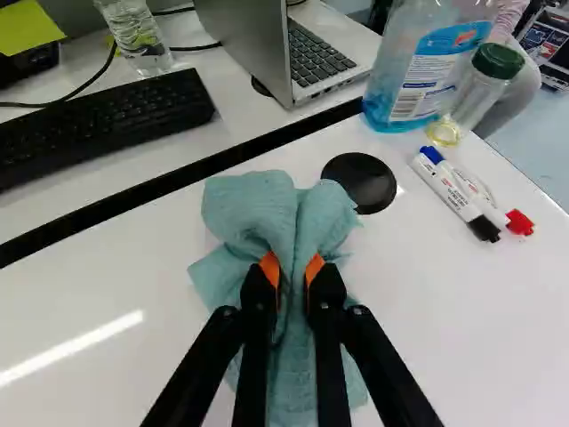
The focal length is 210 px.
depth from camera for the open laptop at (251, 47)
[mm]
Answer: Roughly 284mm.
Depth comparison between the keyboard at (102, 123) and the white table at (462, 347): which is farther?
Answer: the keyboard
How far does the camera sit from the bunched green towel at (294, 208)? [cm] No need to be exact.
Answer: The camera is 15cm from the bunched green towel at (294, 208).
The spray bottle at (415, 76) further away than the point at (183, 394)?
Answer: yes
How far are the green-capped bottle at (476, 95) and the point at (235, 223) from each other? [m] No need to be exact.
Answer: Roughly 0.28m.
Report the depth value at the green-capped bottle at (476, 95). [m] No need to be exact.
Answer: Roughly 0.22m from the viewpoint.
